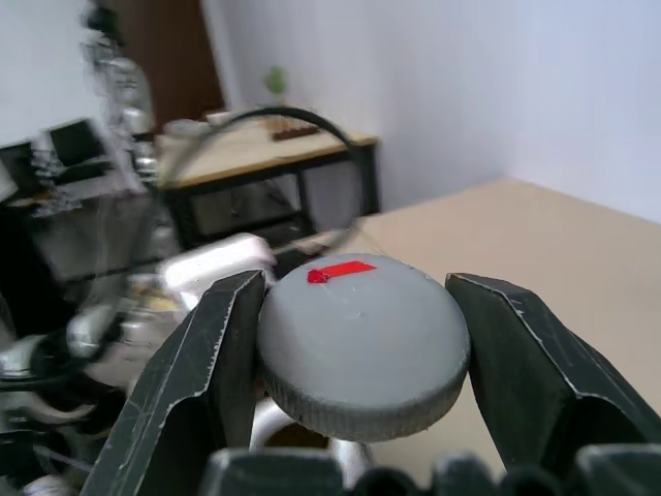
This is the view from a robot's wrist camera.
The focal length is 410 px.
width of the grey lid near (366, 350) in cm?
About 4.2 cm across.

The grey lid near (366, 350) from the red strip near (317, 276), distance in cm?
It comes to 2.5 cm.

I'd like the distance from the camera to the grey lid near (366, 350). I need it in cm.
About 8.0 cm from the camera.

